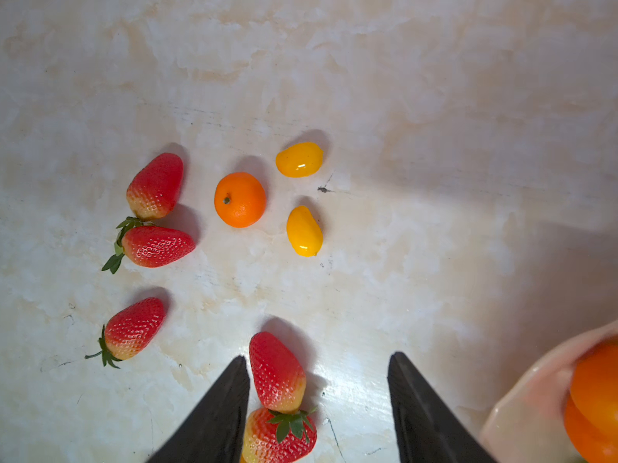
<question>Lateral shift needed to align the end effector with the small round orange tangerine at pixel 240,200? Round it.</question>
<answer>left: 6 centimeters</answer>
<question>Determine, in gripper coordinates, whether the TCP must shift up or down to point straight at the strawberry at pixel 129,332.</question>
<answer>down</answer>
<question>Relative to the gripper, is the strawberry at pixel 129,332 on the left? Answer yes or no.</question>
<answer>yes</answer>
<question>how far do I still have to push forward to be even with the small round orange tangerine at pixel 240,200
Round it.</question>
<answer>13 centimeters</answer>
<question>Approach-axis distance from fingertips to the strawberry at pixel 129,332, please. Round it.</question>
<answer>10 centimeters</answer>
